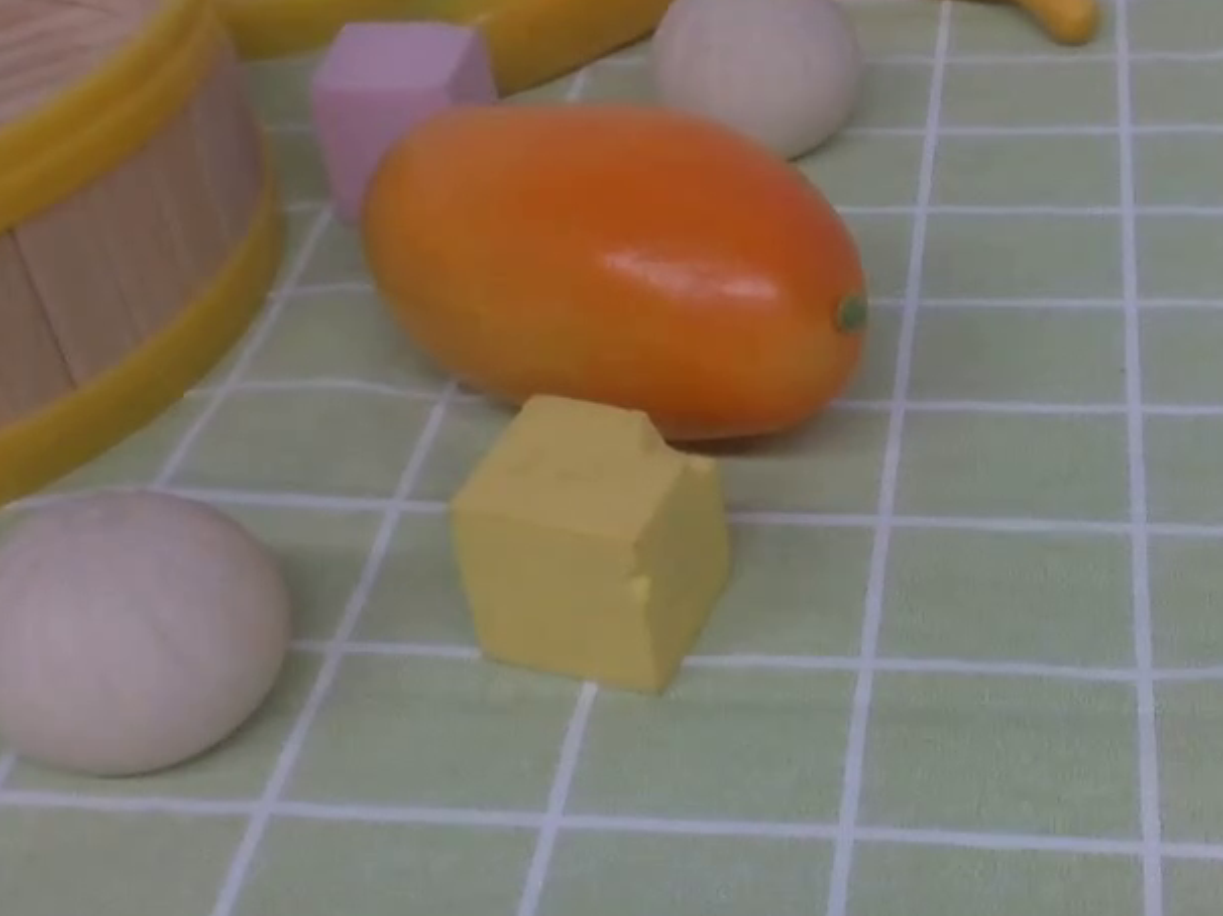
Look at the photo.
Input: Relative to the pink cube at x=402, y=71, how far left/right, up/down and forward/back is the yellow cube at x=590, y=515, using the camera's directions? [millimeters] Positive means right and up and forward. Answer in JSON.
Output: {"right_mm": 57, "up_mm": -112, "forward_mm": -121}
Input: Is the width of the yellow cube at x=590, y=515 too great for fingers that open to 29 mm? Answer in JSON.
Output: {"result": true}
